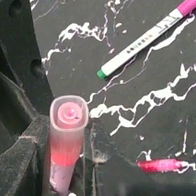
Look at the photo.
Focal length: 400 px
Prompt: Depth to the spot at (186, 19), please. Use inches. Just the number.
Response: 14.5

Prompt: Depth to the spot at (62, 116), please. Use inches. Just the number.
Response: 5.1

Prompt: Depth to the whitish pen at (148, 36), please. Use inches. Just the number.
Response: 14.9

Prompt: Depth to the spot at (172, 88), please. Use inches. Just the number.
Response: 14.1

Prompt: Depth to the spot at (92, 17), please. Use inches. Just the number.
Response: 17.1

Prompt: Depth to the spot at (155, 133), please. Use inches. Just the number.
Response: 14.1

